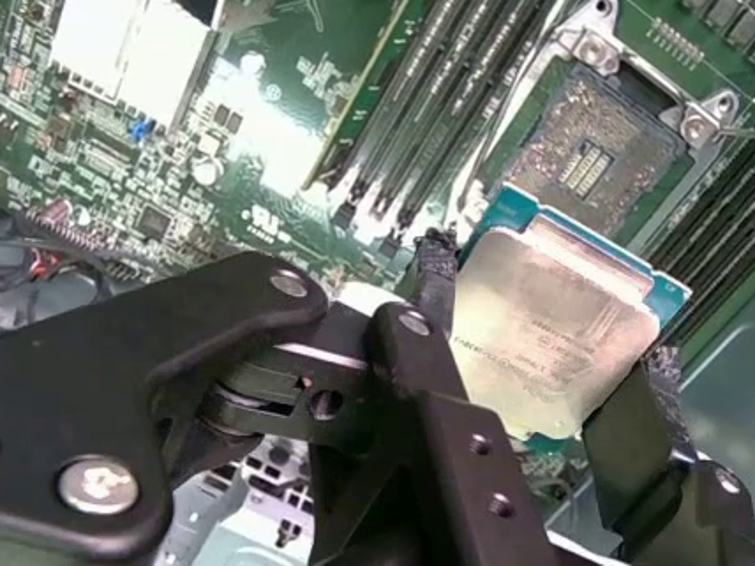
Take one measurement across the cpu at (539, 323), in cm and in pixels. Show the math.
Real span ≈ 4.1 cm
Edge pixels: (458, 275), (623, 374)
Apparent span = sqrt((623 - 458)^2 + (374 - 275)^2) = 192 px
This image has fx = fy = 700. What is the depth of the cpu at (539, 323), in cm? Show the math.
Depth = focal length * real span / apparent span = 700 * 4.1 / 192 = 14.9 cm
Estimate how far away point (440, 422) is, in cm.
8.6
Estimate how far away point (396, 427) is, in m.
0.091
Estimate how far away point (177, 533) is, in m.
0.292
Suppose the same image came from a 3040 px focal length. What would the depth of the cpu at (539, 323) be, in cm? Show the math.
Depth = focal length * real span / apparent span = 3040 * 4.1 / 192 = 64.9 cm
